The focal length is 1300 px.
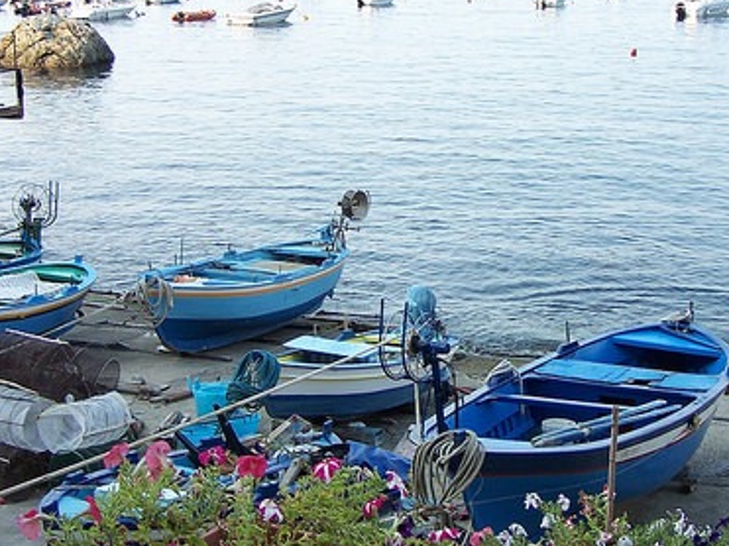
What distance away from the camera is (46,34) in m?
60.0

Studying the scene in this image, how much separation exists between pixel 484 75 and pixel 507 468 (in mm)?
48076

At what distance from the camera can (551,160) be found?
38431mm

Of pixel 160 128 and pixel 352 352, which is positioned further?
pixel 160 128

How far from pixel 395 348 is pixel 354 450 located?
13.9 feet

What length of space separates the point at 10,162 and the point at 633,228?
19.7m

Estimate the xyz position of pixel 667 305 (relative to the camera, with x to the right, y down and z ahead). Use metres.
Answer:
(5.79, 0.62, 24.65)

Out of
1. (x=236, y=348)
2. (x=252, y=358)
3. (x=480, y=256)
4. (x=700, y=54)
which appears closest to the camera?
(x=252, y=358)

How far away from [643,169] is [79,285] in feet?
74.3

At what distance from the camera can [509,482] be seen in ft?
35.8

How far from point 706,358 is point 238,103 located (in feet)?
130

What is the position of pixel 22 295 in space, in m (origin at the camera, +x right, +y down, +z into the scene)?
(-4.50, 0.30, 17.54)

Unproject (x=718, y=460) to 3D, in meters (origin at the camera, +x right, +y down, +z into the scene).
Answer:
(3.75, 2.00, 13.65)

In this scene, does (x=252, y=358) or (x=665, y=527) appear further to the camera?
(x=252, y=358)

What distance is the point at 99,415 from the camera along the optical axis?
41.3ft

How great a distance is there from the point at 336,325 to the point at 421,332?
934 centimetres

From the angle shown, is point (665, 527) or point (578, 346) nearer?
point (665, 527)

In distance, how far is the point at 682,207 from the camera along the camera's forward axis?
106 ft

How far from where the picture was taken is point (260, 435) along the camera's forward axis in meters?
12.0

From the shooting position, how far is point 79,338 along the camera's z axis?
18.8 metres

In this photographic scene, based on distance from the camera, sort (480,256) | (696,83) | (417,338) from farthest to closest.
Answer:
1. (696,83)
2. (480,256)
3. (417,338)

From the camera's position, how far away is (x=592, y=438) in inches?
449

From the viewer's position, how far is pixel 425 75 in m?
58.3
